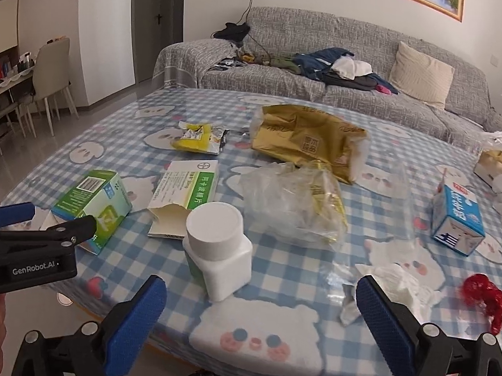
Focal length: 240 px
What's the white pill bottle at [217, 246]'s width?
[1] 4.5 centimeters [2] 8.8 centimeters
1
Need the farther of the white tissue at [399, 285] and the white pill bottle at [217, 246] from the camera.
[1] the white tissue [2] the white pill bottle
1
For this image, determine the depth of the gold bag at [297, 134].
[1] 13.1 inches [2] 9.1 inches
1
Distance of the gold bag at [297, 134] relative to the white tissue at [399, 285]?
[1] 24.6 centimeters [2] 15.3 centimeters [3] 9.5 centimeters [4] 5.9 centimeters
1
